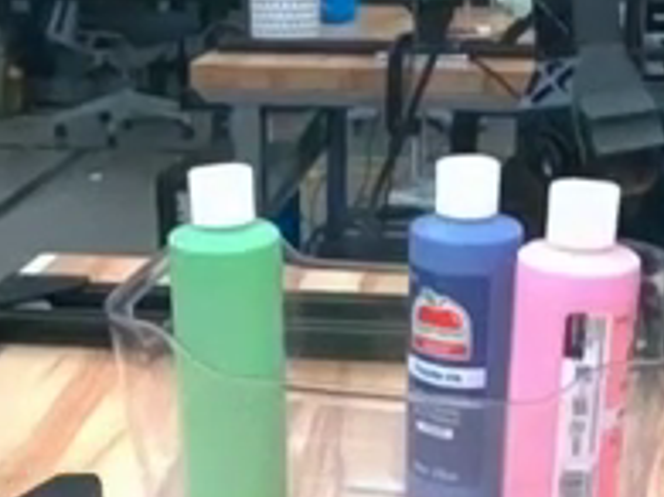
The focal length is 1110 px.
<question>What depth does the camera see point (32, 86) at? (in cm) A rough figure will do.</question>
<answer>Maybe 492 cm.</answer>
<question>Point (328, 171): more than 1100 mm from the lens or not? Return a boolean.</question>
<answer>true</answer>
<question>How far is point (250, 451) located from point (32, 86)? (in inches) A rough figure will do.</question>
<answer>~185 in</answer>
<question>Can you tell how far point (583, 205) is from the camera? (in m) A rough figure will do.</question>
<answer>Point (583, 205) sits about 0.44 m away.</answer>
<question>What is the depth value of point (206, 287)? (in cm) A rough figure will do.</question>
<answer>Roughly 47 cm from the viewpoint.</answer>
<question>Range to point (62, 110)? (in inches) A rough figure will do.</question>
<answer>That's 191 in.</answer>
